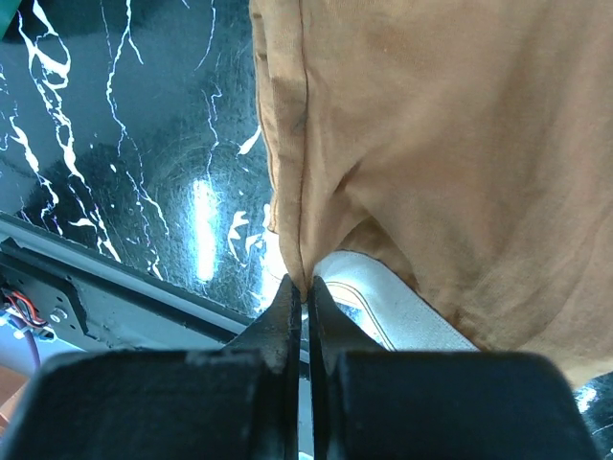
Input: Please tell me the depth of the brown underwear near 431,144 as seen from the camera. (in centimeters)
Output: 14 centimeters
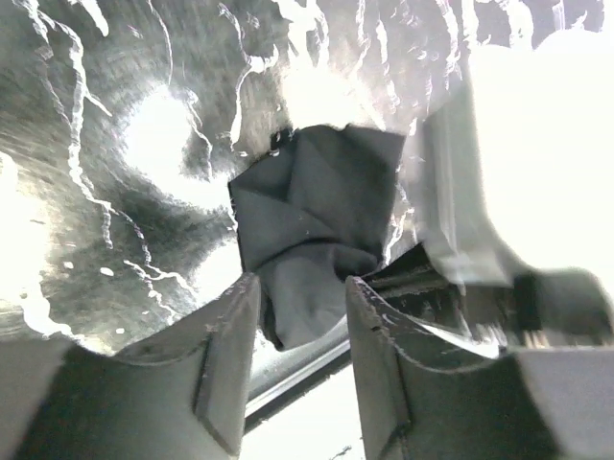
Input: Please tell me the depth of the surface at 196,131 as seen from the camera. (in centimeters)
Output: 17 centimeters
